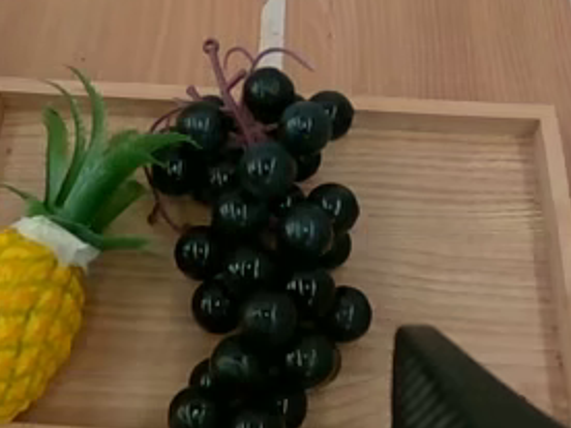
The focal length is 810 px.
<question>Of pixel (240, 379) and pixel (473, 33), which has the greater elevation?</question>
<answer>pixel (240, 379)</answer>
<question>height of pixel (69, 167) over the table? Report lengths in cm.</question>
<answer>5.4 cm</answer>
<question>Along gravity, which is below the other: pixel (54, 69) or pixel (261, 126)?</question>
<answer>pixel (54, 69)</answer>
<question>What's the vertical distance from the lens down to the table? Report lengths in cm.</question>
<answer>32.0 cm</answer>
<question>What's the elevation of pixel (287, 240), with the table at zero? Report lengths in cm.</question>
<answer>5.5 cm</answer>
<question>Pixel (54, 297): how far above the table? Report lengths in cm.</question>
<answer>5.4 cm</answer>
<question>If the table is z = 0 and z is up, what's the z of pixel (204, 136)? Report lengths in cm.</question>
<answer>5.3 cm</answer>
